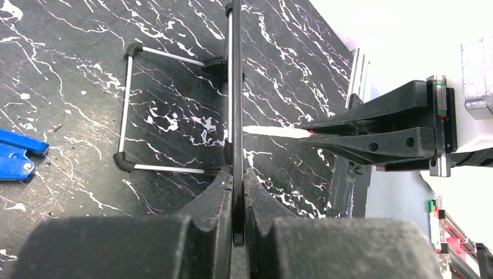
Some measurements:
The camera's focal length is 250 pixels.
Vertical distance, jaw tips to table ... 0.17 m
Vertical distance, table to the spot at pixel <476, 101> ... 0.27 m
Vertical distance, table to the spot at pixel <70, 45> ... 0.00 m
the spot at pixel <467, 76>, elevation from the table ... 0.27 m
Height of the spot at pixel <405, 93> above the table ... 0.23 m
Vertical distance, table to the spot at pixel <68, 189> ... 0.00 m
